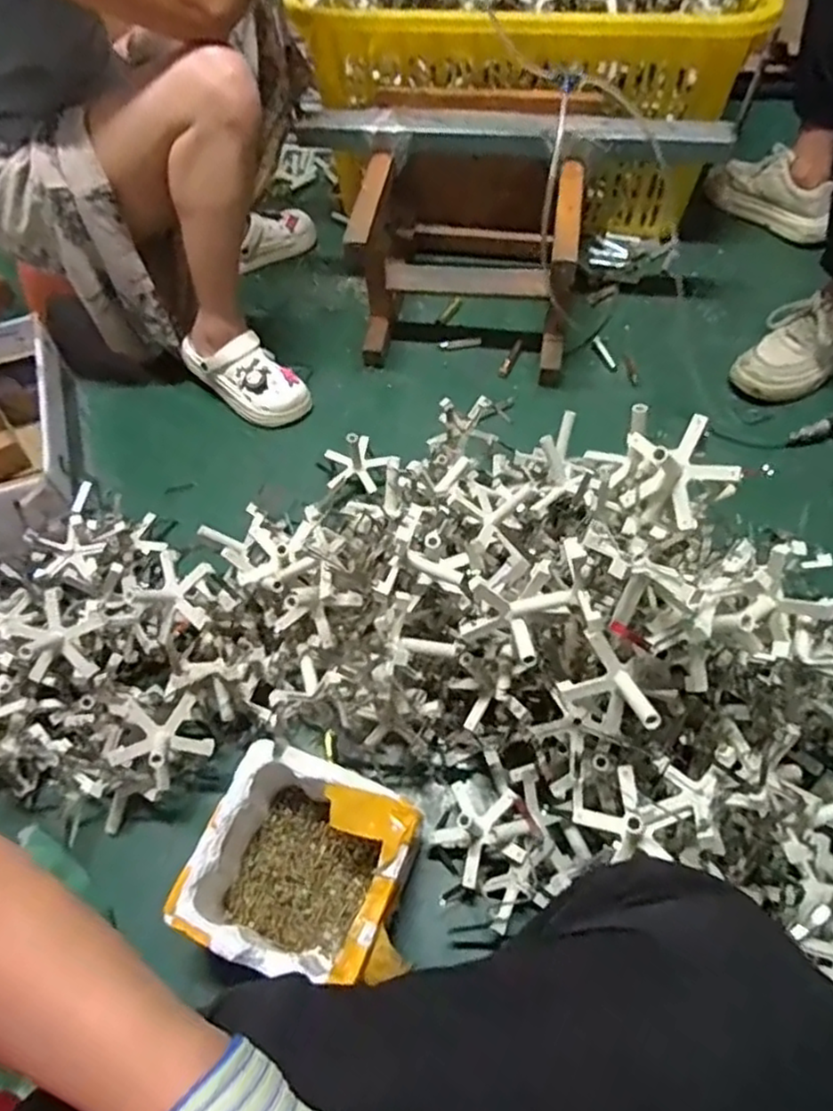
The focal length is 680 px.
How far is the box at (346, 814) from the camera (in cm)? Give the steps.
Endpoints: (180, 872), (407, 970)
True size ~ 25.7 cm
Apparent size = sqrt((407 - 180)**2 + (970 - 872)**2) = 247 px
Depth = focal length * true size / apparent size = 680 * 25.7 / 247 = 70.8 cm
